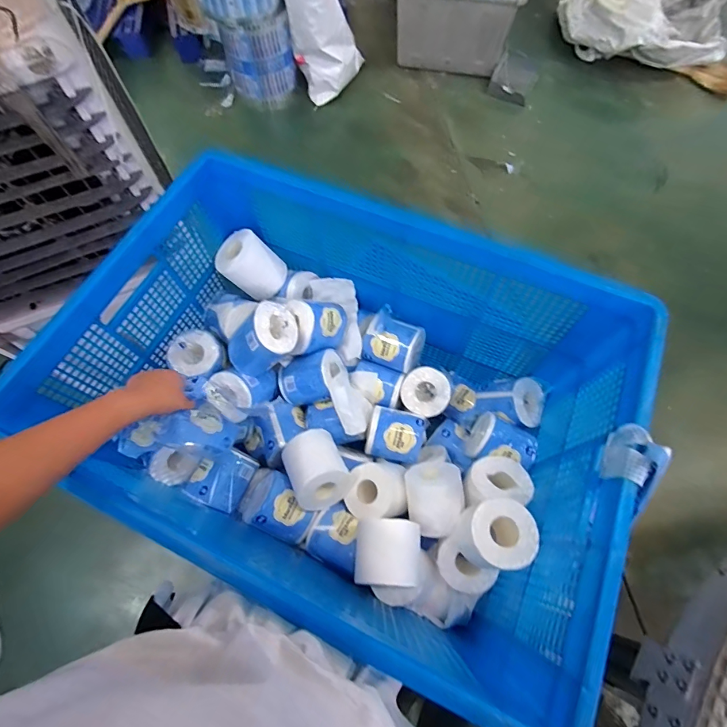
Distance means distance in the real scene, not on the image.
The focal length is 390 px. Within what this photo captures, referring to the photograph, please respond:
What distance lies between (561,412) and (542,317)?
203 millimetres

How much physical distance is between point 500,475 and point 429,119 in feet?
7.341

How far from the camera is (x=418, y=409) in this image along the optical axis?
2.687 feet

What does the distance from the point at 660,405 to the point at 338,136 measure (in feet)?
7.243

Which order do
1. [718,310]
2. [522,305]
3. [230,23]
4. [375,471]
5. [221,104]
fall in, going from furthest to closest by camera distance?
1. [221,104]
2. [230,23]
3. [718,310]
4. [375,471]
5. [522,305]

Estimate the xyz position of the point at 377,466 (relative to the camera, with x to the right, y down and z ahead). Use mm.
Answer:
(27, 195, 744)

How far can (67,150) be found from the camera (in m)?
0.782

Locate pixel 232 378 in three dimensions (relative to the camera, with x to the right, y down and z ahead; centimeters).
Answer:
(-25.2, 2.8, 75.8)

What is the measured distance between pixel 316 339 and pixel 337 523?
1.153ft

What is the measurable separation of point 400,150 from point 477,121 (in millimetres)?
474

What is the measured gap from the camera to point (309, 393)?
797mm

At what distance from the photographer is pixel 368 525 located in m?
0.665

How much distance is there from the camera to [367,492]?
74.0 centimetres

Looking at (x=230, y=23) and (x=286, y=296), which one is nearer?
(x=286, y=296)

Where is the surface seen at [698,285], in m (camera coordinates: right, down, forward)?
(1.572, -0.366, 1.845)

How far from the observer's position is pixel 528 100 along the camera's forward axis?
2.312 metres

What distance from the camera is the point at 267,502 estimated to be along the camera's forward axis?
2.356 feet

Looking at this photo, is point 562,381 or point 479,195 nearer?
point 562,381

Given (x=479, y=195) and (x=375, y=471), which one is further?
(x=479, y=195)

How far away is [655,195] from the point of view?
199.6cm

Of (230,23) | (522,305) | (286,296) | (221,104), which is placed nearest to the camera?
(522,305)

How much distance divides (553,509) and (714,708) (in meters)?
0.329

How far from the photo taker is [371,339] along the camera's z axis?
2.752 feet
